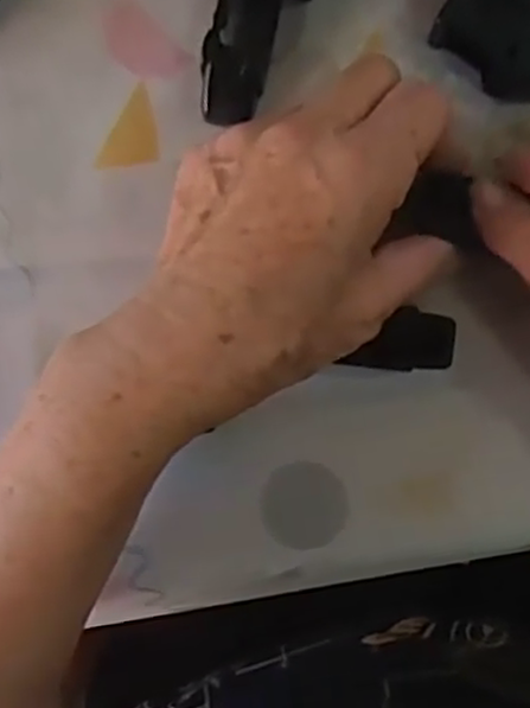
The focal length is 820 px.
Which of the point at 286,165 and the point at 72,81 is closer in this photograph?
the point at 286,165

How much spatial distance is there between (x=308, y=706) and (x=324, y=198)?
0.203 m

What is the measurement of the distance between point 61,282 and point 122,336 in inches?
3.08

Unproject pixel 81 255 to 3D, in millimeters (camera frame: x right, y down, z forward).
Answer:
(-70, -37, 313)

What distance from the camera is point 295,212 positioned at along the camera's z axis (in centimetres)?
24.4

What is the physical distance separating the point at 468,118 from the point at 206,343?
5.51 inches

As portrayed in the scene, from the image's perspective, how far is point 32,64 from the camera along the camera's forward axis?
312 millimetres

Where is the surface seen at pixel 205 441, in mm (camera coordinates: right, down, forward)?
(-22, 33, 306)

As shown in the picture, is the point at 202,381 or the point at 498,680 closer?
the point at 202,381

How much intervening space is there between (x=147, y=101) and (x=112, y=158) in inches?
0.97

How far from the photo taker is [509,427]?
0.311 metres

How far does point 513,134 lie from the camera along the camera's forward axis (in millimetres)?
305

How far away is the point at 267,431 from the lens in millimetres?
307

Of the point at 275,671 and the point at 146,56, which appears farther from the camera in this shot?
the point at 275,671

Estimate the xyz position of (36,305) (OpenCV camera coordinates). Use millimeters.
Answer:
(-87, -18, 311)

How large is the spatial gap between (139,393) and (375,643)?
0.197 meters

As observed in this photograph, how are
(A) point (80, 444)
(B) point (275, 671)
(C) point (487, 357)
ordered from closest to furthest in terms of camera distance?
(A) point (80, 444), (C) point (487, 357), (B) point (275, 671)

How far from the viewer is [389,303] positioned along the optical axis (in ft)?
0.893

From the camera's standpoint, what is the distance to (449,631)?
380mm

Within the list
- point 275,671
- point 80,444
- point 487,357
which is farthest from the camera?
point 275,671

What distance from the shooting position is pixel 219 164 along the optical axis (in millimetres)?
263

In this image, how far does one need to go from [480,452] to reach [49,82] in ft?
0.699

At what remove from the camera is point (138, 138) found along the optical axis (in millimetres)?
312
